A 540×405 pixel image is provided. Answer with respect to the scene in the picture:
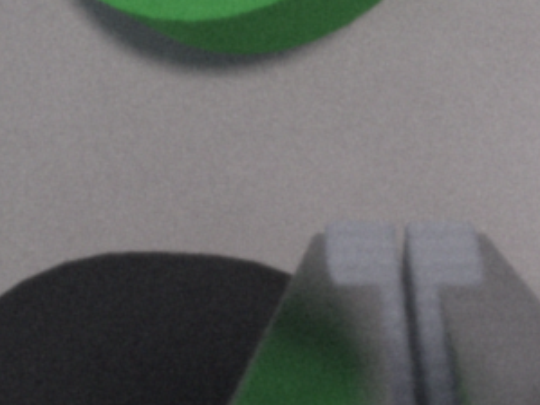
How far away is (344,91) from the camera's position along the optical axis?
5.14 inches

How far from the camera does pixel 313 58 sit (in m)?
0.132

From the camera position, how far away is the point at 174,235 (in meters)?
0.137

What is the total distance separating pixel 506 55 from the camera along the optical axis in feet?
0.408

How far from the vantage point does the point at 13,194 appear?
5.71 inches

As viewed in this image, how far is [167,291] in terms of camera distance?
116mm
